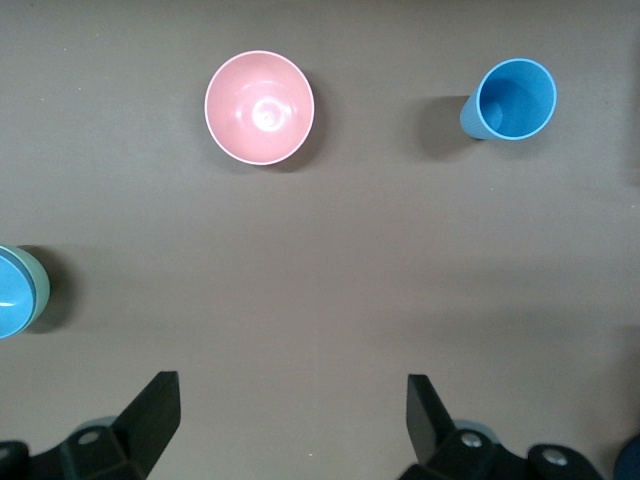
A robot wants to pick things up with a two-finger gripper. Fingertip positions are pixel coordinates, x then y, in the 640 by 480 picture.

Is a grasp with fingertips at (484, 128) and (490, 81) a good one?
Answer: No

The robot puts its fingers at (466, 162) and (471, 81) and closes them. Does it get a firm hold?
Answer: No

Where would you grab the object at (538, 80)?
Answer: [[487, 69], [521, 141]]

